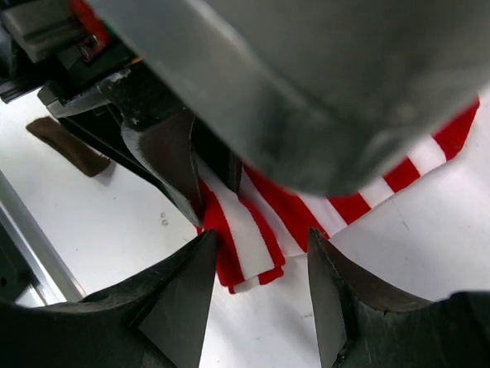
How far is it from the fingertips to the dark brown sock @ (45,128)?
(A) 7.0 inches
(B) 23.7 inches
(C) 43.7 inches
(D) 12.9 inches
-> A
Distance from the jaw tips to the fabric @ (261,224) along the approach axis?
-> 0.5 inches
